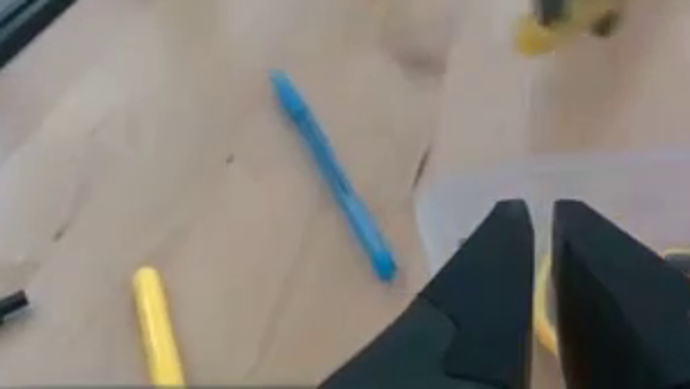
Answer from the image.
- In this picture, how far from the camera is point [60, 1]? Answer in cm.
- Roughly 47.9 cm.
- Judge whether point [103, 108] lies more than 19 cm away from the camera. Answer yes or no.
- yes
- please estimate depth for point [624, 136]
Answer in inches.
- Roughly 14.2 in from the viewpoint.
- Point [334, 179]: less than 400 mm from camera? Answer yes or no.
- yes
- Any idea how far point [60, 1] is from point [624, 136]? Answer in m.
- My estimate is 0.347 m.
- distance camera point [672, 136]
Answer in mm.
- Somewhere near 359 mm.
